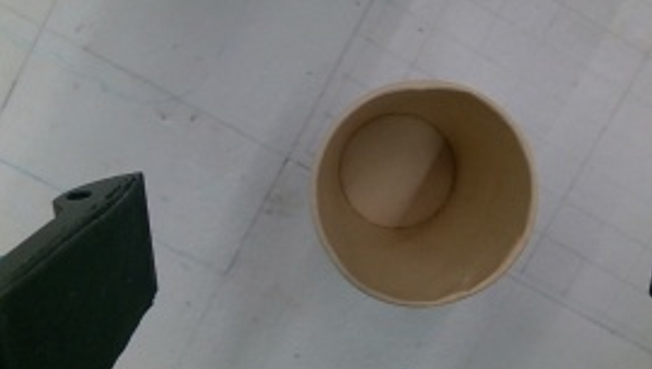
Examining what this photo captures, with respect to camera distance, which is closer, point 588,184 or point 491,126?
point 491,126

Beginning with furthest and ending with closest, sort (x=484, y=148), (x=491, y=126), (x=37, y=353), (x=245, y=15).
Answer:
(x=245, y=15) → (x=484, y=148) → (x=491, y=126) → (x=37, y=353)

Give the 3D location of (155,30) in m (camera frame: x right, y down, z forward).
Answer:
(-0.077, -0.070, 0.239)

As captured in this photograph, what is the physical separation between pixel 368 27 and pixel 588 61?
0.342 feet

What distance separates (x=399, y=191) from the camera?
24.4cm

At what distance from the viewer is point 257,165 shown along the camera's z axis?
24.6 centimetres

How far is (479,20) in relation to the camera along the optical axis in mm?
236

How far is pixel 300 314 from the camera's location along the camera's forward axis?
0.834 feet

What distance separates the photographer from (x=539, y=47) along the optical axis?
0.237m

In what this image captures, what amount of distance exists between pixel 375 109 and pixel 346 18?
60 mm

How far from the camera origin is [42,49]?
0.792ft

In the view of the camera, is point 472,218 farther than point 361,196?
No

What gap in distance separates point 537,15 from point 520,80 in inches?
1.22

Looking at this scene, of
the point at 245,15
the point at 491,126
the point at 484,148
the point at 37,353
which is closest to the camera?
the point at 37,353

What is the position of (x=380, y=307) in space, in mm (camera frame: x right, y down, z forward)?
(26, 59, 253)

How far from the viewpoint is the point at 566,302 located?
0.252 m

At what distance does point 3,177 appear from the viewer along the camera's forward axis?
248mm

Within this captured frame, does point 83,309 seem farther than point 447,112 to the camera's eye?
No

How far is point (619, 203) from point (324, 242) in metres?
0.162

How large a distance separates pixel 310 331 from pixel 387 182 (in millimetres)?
81

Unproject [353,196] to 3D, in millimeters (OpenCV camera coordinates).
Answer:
(13, 6, 245)

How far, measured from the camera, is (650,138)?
0.241 m

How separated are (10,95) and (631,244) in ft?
0.985
